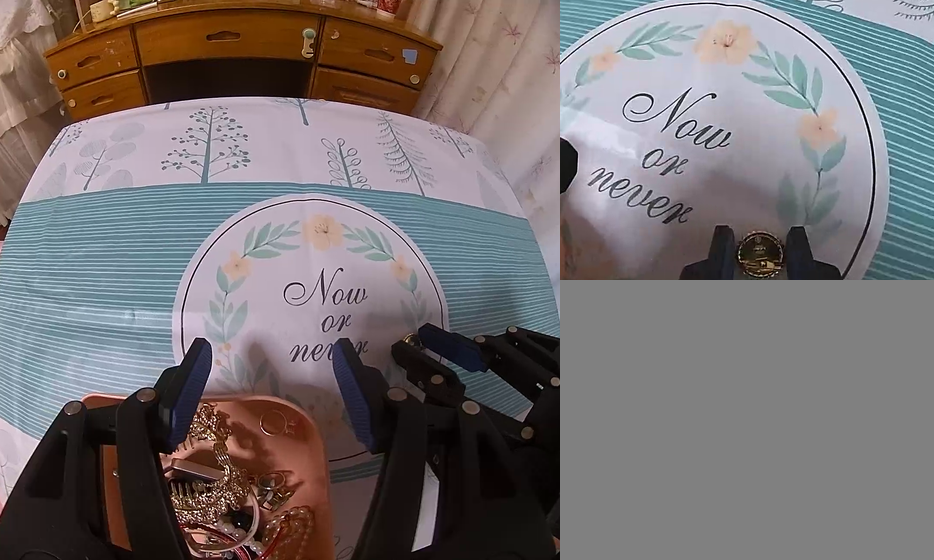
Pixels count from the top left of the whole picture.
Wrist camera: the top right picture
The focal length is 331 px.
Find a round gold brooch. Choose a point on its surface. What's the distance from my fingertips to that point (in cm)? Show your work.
Where the fingertips would meet: pixel (760, 249), depth ≈ 12.9 cm
Round gold brooch: pixel (760, 254), depth ≈ 12.6 cm
Forward = object depth - fingertip depth = 12.6 - 12.9 = -0.3 cm
Right of the fingertips ≈ 0.0 cm
Down from the fingertips ≈ 0.2 cm
Total distance = √(forward² + right² + down²) = √((-0.3)² + 0.0² + 0.2²) = 0.4 cm
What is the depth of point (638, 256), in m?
0.129
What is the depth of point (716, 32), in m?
0.171
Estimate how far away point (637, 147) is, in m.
0.148
